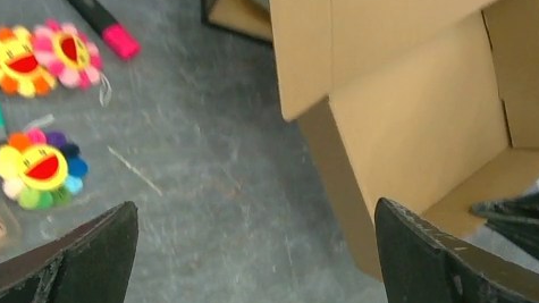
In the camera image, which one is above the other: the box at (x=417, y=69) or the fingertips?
the box at (x=417, y=69)
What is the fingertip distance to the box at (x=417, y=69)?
331 mm
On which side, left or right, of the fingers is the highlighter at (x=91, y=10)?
left
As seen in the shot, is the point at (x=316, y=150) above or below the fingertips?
above
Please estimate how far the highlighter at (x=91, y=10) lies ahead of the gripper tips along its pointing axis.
336 mm
